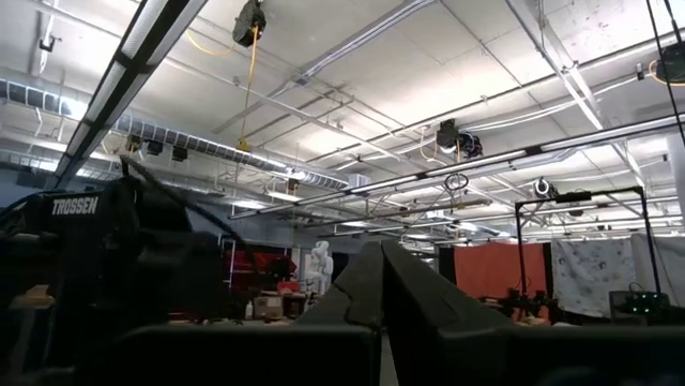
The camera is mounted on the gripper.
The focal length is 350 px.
- What depth would a depth sensor at the camera report for point (x=366, y=192)? Answer in a sentence.
- The distance from the camera to point (x=366, y=192) is 4.84 metres.
- At what distance from the camera does point (x=36, y=16) appear? Answer in a sentence.
- From the viewpoint of this photo, point (x=36, y=16) is 2.36 metres away.
- I'm trying to figure out how much farther back point (x=648, y=157) is than point (x=481, y=82). Any idea? Answer in a sentence.
- Measured from the camera, point (x=648, y=157) sits behind point (x=481, y=82) by 0.76 metres.
- What's the depth to point (x=597, y=172)? Answer in a sentence.
- Point (x=597, y=172) is at a depth of 4.41 metres.
- Is the separation between point (x=620, y=38) and the camera under 4 metres? Write 1 for yes and 0 for no.
- 1
- How far is point (x=42, y=95) from where the picture was taken? Answer in a sentence.
- Point (x=42, y=95) sits 2.83 metres from the camera.
- If you measured straight from point (x=648, y=157) to point (x=36, y=16) with a ruler, what would you get? Answer in a sentence.
- distance from point (x=648, y=157) to point (x=36, y=16) is roughly 5.82 metres
